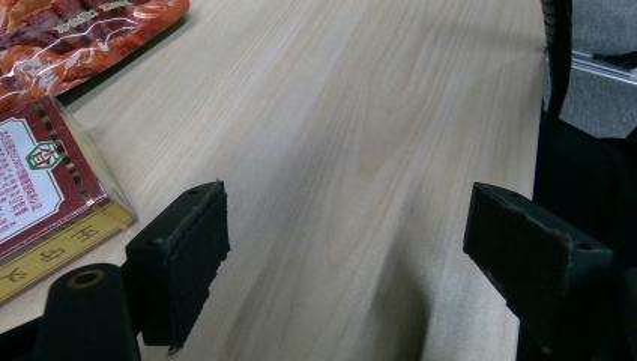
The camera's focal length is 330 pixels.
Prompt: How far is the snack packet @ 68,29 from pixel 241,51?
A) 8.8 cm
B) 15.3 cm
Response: A

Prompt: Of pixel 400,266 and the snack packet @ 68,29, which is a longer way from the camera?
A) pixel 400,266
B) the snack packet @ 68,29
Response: B

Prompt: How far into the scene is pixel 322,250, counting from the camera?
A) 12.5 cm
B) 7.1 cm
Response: A

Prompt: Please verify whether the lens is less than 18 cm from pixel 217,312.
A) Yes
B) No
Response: A

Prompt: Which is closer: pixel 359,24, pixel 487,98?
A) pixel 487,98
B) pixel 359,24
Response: A

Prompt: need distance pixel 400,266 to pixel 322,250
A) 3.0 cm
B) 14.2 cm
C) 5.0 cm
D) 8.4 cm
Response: A

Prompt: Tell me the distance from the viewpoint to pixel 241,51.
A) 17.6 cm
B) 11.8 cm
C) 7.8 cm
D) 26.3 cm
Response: A

